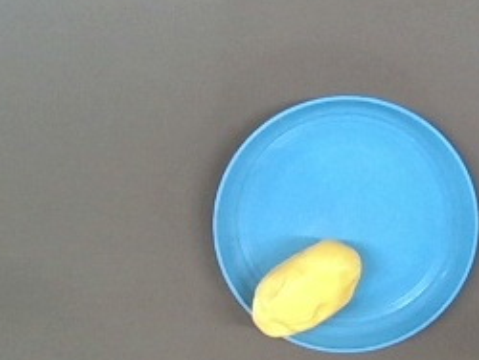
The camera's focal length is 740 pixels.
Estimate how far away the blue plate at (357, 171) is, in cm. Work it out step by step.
True span ≈ 19.7 cm
Opposite edges: (239, 148), (453, 297)
Apparent span = √((453 − 239)² + (297 − 148)²) = 261 px
Depth = focal length × true span ÷ apparent span = 740 × 19.7 ÷ 261 = 55.9 cm
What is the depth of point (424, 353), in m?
0.600
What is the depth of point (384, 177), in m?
0.565
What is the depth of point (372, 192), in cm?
56.8
